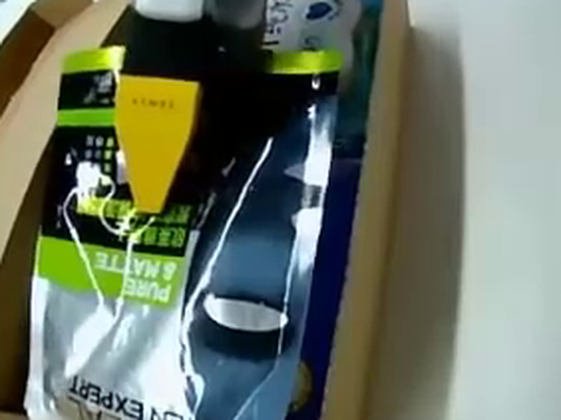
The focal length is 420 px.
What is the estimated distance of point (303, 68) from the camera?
0.462ft

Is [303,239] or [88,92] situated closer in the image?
[303,239]

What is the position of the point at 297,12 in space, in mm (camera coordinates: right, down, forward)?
(8, -105, 205)

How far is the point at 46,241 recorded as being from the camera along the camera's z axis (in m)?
0.161

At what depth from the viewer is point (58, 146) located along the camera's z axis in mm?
163

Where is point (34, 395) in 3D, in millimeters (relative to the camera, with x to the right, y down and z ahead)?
(-111, 77, 149)

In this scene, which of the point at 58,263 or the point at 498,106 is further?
the point at 498,106

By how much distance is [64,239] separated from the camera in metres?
0.158

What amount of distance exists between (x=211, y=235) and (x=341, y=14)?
0.131 meters

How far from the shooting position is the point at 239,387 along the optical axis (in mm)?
124

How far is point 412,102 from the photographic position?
0.235m

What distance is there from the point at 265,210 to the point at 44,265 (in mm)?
102

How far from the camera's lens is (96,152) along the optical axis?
157 mm

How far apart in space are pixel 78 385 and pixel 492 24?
0.319 m

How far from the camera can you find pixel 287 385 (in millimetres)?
120

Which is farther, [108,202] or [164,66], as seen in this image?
[108,202]

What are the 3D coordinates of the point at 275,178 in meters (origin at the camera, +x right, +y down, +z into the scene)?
(-0.002, -0.011, 0.139)

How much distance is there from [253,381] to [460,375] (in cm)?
9.7

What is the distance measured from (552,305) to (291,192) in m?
0.132

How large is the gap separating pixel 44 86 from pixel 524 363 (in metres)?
0.312

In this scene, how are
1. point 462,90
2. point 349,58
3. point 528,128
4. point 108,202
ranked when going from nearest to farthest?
1. point 108,202
2. point 349,58
3. point 528,128
4. point 462,90

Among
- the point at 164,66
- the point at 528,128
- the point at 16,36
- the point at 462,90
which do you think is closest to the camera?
the point at 164,66

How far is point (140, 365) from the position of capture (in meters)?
0.137
